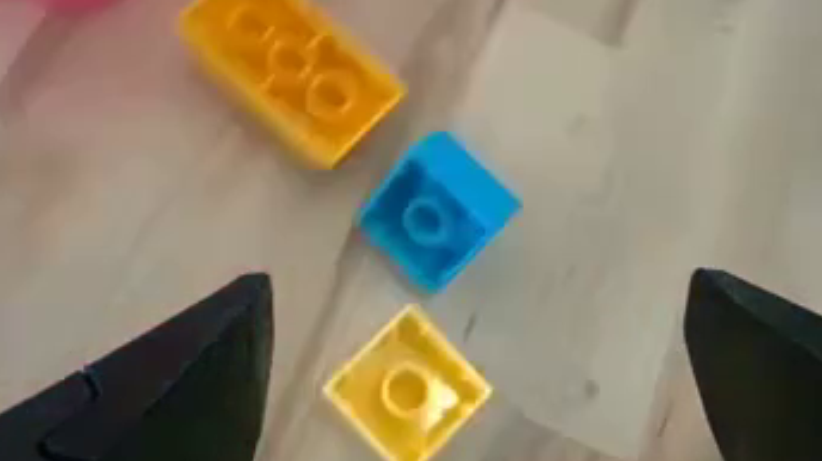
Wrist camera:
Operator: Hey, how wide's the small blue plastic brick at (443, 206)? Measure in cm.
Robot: 3.6
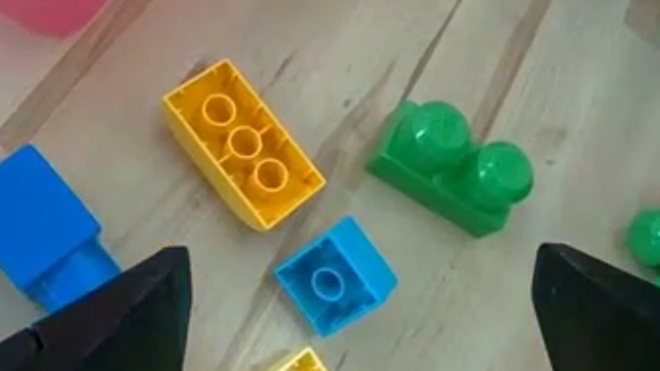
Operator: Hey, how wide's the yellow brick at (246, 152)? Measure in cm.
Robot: 3.5
